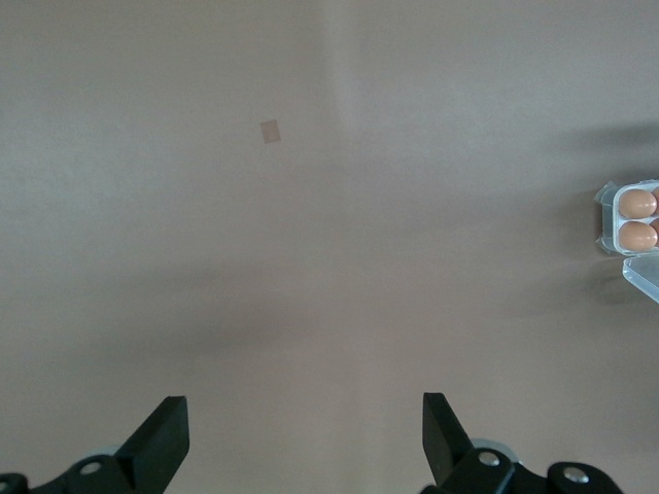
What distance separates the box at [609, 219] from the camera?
57.5 centimeters
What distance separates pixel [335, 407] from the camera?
62.9 centimeters
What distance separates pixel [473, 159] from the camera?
56.7 centimeters
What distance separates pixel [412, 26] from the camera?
53.4 centimeters
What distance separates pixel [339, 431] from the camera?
63.6 centimeters
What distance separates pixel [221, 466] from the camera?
64.3 centimeters
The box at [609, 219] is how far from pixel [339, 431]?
51.9 centimeters
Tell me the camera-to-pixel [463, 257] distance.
59.2 centimeters
